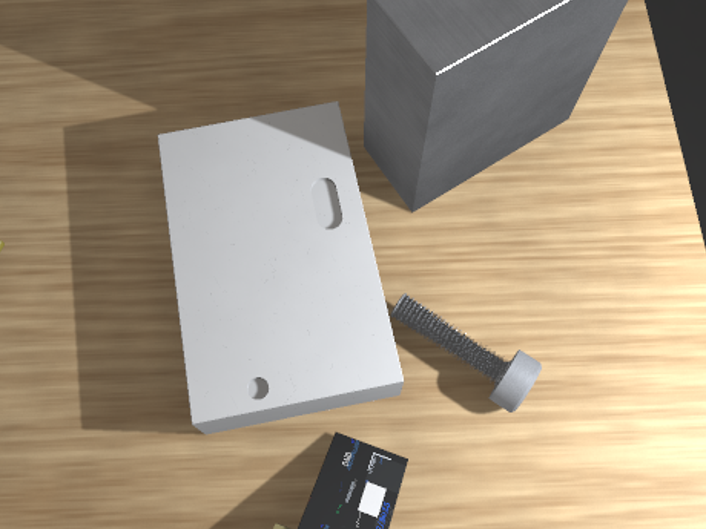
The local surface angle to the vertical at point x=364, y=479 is 58°.
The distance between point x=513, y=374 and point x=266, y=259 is 0.175 m.
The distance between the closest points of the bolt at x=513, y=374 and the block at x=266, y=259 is 0.004 m.
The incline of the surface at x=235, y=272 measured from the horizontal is 0°.
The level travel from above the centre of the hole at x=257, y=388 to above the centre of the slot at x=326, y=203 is 0.132 m.
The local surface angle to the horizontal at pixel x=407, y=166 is 90°.
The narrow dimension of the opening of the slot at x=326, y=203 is 0.018 m.
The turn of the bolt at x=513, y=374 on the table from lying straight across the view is 34°.
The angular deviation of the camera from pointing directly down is 19°.
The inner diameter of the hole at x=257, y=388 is 0.014 m.
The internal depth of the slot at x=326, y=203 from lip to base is 0.005 m.
